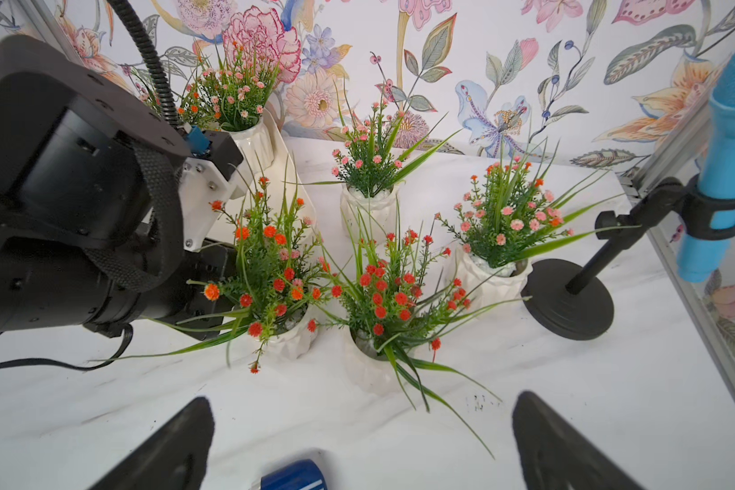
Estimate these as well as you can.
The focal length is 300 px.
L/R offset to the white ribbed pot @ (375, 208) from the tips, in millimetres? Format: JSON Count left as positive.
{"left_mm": -21}
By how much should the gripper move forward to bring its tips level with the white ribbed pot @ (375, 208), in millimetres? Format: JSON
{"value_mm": 337}
